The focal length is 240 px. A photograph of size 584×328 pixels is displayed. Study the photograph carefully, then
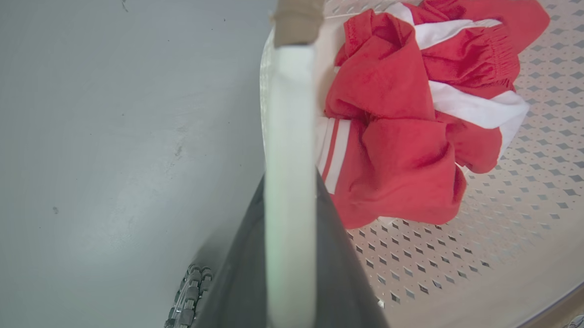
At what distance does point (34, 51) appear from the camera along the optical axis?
15.69 inches

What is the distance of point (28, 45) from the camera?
395mm

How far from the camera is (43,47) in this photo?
1.315ft

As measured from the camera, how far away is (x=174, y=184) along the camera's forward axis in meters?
0.47

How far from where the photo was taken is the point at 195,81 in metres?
0.46

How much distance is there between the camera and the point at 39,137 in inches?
16.37

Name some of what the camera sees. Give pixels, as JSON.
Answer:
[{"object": "handle", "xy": [289, 130]}]

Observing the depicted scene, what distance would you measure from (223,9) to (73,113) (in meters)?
0.33

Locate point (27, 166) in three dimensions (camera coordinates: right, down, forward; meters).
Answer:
(-0.470, 0.006, 0.419)

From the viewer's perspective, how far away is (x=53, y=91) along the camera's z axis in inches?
16.26

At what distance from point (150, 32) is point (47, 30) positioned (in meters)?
0.17

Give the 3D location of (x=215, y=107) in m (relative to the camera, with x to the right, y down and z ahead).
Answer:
(-0.146, -0.109, 0.466)

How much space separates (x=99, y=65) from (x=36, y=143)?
6.90 inches

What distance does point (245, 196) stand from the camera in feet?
1.66

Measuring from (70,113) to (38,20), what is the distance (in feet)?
0.56
